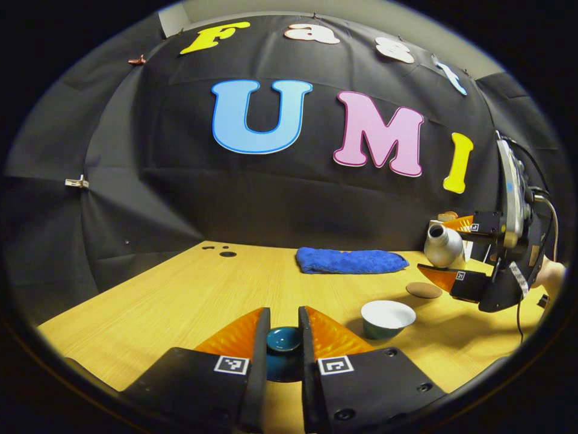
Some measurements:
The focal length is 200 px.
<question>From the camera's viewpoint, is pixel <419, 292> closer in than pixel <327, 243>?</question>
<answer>yes</answer>
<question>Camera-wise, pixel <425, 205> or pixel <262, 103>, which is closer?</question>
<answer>pixel <262, 103></answer>
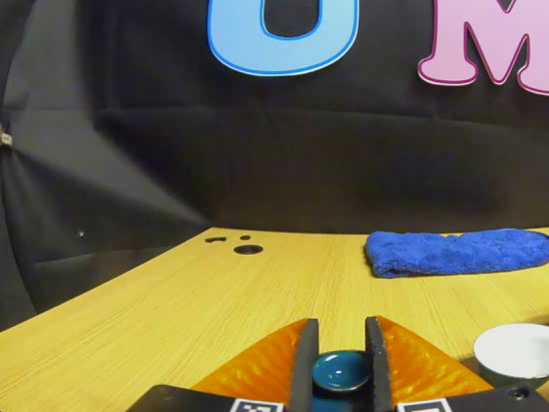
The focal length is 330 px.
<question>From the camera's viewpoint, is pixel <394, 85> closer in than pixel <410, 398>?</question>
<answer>no</answer>
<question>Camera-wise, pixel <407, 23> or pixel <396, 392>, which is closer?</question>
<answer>pixel <396, 392></answer>
